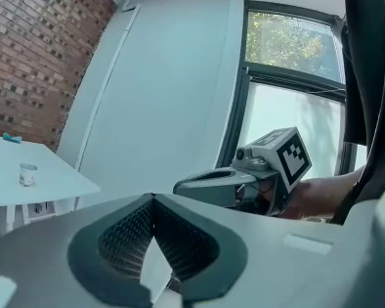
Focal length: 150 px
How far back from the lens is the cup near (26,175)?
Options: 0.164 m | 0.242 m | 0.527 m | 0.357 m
0.357 m
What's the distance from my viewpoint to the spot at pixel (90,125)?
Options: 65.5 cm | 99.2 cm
99.2 cm
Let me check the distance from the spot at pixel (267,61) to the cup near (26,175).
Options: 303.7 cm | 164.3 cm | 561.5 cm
164.3 cm
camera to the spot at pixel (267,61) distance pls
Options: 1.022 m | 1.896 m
1.022 m
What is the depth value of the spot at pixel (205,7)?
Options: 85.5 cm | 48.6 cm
85.5 cm
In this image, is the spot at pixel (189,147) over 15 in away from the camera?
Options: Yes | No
Yes
